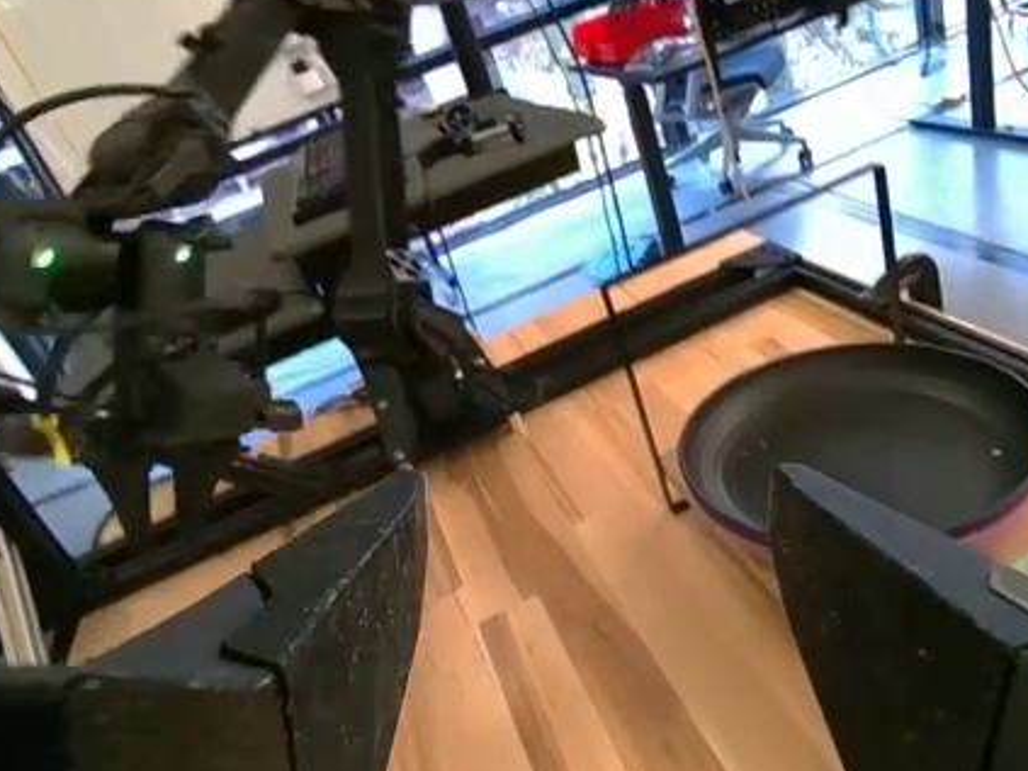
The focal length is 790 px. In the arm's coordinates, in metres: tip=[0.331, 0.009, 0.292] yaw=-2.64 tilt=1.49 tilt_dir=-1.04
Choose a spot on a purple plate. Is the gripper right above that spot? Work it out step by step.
Purple plate: at (997, 511)
Going straight down, the gripper lands: below the image
Offset right in the image: about 0.148 m
Offset up in the image: about 0.212 m
Image right, in the arm's axes = (cos(yaw), sin(yaw)) = (cos(-2.64), sin(-2.64)) = (-0.877, -0.481)
Image up, in the arm's axes = (-sin(yaw), cos(yaw)) = (0.481, -0.877)
Move = offset right * image right + offset up * image up = 0.148 * (-0.877, -0.481) + 0.212 * (0.481, -0.877) = (-0.028, -0.257) m
New position = tip + move = (0.331, 0.009) + (-0.028, -0.257) = (0.303, -0.248) m
Length of the move = sqrt((-0.028)^2 + (-0.257)^2) = 0.259 m
Lined up (within 0.02 m)? 0.259 >= 0.02, so no
